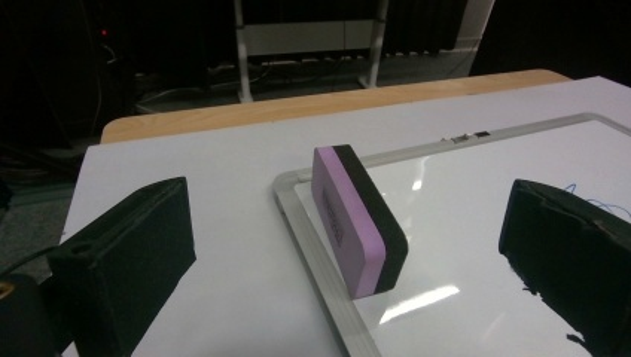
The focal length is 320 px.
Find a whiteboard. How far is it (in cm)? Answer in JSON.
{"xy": [459, 310], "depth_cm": 20.7}
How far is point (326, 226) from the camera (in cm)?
24.9
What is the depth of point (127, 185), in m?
0.295
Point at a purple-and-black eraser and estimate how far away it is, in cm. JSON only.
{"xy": [365, 232], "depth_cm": 18.6}
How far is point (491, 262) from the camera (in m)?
0.237
